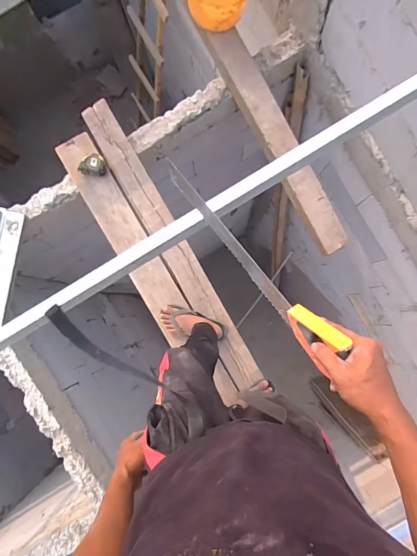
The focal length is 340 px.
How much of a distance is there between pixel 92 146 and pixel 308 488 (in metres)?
1.513

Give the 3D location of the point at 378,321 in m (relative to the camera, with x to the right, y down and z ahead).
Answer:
(1.219, 0.327, 2.339)

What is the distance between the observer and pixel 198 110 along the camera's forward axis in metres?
1.596

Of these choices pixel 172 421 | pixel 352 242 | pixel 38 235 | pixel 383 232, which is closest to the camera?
pixel 172 421

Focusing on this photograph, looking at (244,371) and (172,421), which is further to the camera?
(244,371)

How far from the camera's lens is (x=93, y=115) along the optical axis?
4.952 feet

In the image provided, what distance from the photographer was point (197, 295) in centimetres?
138.9

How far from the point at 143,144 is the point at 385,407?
1.465 metres

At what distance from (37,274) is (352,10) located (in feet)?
5.233

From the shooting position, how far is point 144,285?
4.572ft

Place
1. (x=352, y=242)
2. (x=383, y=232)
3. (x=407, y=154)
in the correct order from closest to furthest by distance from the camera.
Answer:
(x=407, y=154)
(x=383, y=232)
(x=352, y=242)

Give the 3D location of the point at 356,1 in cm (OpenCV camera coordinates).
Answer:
(48.9, -89.3, 122.2)

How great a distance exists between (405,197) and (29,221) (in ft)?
5.290

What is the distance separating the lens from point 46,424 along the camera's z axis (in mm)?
1416

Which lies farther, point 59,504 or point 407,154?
point 59,504

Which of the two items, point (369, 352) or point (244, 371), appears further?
point (244, 371)

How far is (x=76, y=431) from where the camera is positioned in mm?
1438

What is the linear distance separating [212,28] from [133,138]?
1.674 feet

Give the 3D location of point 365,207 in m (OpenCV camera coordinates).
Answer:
(0.817, -0.349, 1.774)

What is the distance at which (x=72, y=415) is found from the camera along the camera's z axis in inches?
57.19

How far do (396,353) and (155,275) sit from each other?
194.7cm

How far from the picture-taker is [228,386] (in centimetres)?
135.0

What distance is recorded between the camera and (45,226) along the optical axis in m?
1.578
